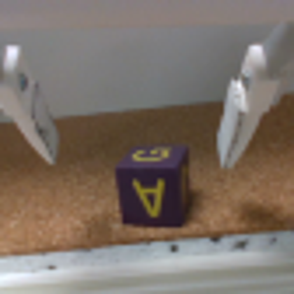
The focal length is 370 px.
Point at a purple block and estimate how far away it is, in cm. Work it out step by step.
Position in the image: (152, 180)
Edges: (120, 187), (187, 187)
Apparent span = 187 − 120 = 67 px
Real span ≈ 3.5 cm
Depth = focal length × real span ÷ apparent span = 370 × 3.5 ÷ 67 = 19.3 cm
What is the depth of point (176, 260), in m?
0.192
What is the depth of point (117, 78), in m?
0.465
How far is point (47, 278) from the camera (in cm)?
19.1
